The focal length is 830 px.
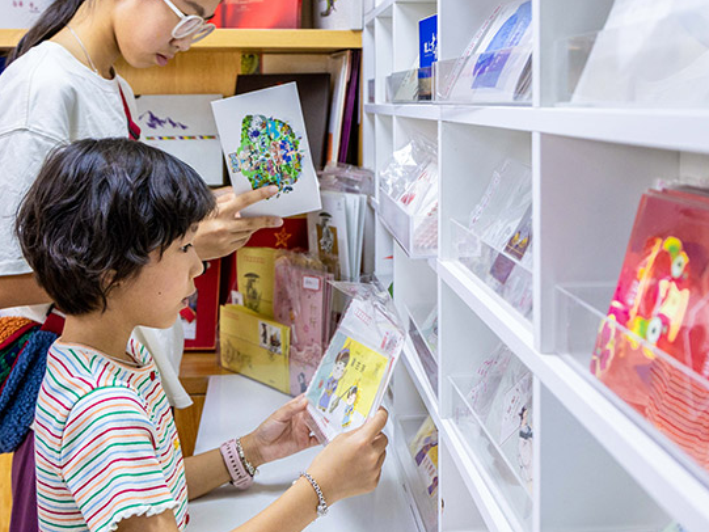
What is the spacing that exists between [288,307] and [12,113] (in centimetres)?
91

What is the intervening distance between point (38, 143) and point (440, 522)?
939mm

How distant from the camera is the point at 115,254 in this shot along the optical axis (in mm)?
1164

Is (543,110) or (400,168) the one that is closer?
(543,110)

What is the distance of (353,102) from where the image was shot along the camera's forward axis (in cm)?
230

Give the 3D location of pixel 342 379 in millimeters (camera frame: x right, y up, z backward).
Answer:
(-20, -190, -1398)

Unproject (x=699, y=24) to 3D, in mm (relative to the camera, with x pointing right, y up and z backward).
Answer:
(223, 157, -537)

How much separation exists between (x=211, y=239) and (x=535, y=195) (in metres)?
1.18

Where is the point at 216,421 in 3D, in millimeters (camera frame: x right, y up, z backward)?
(-320, -361, -1947)

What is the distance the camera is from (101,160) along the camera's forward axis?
120 centimetres

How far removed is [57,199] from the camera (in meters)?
1.19

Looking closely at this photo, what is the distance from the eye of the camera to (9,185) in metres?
1.47

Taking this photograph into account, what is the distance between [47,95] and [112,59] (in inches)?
11.0

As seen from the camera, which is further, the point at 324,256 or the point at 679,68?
the point at 324,256

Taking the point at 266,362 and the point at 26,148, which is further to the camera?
the point at 266,362

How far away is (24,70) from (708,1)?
4.27 feet

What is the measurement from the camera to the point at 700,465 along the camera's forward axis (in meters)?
0.52

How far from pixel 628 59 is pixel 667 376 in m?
0.23

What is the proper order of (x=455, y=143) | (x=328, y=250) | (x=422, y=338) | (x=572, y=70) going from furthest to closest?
(x=328, y=250)
(x=422, y=338)
(x=455, y=143)
(x=572, y=70)

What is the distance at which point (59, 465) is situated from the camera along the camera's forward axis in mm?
1148

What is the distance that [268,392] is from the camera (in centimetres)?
219

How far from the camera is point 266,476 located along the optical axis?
1618mm

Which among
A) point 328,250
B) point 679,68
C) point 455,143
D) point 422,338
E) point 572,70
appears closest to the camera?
point 679,68
